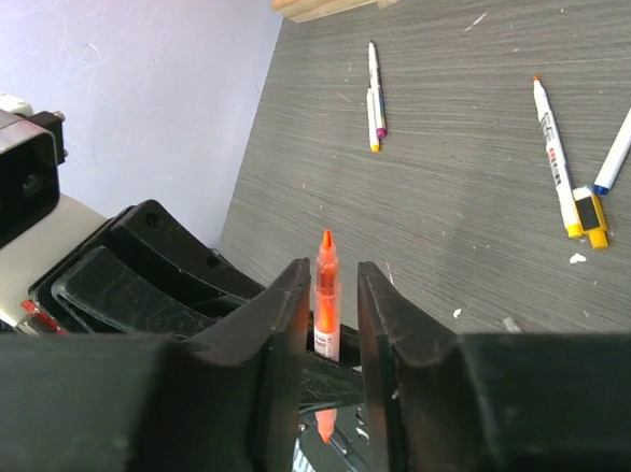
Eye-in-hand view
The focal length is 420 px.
Reading the photo row by row from the bottom, which of the yellow cap at (597, 236) or the orange pen at (326, 310) would you reach first?
[1] the yellow cap [2] the orange pen
=> [2]
If I put my fingers on the left side of the yellow cap at (597, 236), from the camera's view, are they between the yellow cap at (597, 236) and the orange pen at (326, 310)?
[1] no [2] yes
=> [2]
In pixel coordinates, is x of the orange pen at (326, 310) minus x of the yellow cap at (597, 236) negative or positive?
[1] negative [2] positive
=> [1]
